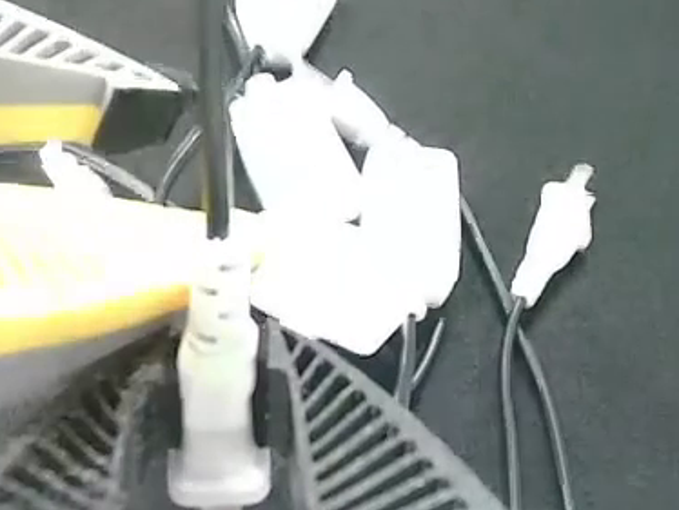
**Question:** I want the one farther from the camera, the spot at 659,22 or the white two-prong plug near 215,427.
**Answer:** The spot at 659,22

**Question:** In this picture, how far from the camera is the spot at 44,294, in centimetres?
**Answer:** 8.7 centimetres

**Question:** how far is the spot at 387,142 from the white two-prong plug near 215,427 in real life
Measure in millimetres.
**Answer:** 176 millimetres

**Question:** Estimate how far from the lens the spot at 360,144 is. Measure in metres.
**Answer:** 0.276 metres

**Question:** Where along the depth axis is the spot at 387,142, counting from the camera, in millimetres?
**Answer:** 276 millimetres

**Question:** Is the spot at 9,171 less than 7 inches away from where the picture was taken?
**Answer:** No

